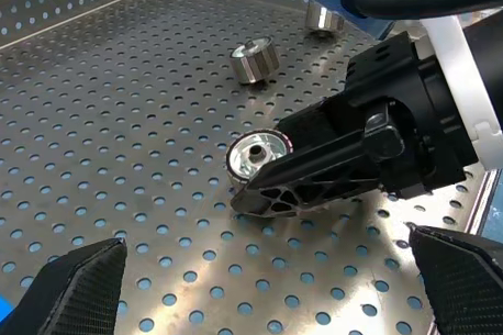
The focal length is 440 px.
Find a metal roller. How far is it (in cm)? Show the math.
Pixel: (254, 58)
Endpoints: (233, 68), (276, 52)
Apparent size = sqrt((276 - 233)^2 + (68 - 52)^2) = 46 px
Actual size ≈ 3.3 cm
Distance from the camera = focal length * actual size / apparent size = 440 * 3.3 / 46 = 31.6 cm
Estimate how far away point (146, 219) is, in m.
0.222
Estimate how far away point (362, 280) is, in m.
0.195
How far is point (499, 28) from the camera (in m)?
0.148
